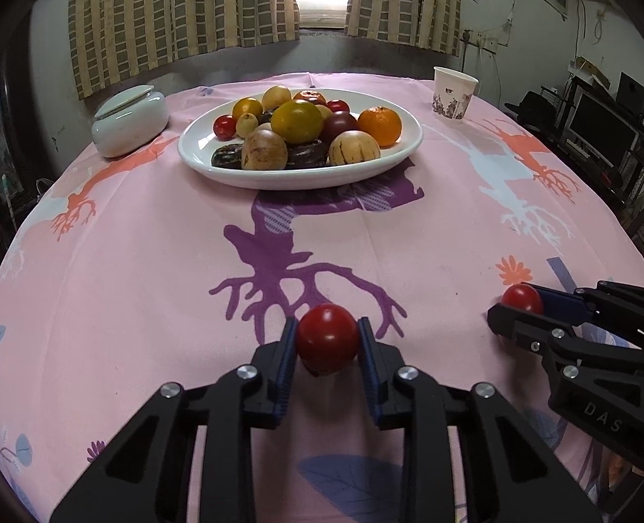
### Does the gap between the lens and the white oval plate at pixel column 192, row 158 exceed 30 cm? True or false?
false

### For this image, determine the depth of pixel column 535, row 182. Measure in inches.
approximately 8.9 in

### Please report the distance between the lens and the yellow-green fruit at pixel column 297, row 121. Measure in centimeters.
approximately 17.8 cm

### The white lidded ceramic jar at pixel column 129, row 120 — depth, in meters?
approximately 0.247 m

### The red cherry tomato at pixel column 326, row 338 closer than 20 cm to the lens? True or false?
true

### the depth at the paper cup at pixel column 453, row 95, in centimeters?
approximately 28.5 cm

